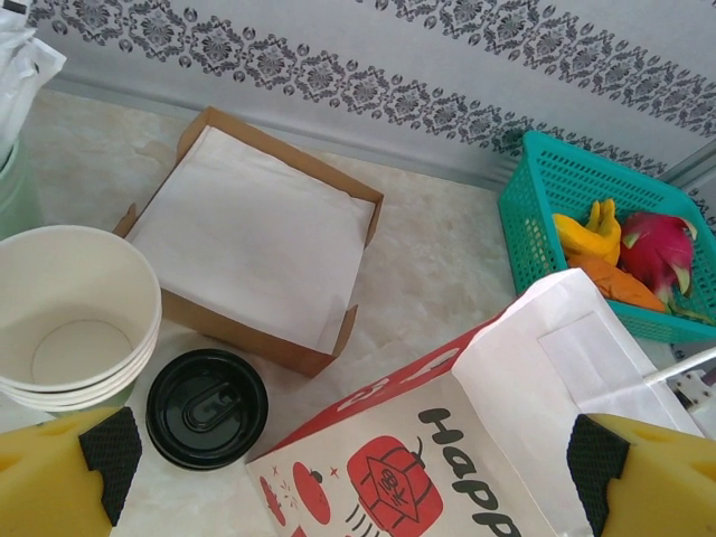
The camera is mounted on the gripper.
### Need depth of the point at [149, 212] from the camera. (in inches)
15.6 in from the camera.

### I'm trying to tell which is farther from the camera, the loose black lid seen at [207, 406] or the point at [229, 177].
The point at [229, 177], I'd say.

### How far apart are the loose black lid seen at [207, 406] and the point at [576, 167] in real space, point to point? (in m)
Close to 0.590 m.

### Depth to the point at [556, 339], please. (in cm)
The point at [556, 339] sits about 21.5 cm away.

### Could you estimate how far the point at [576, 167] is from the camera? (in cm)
I'd estimate 63.8 cm.

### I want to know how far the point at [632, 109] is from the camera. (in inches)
Roughly 24.2 in from the viewpoint.

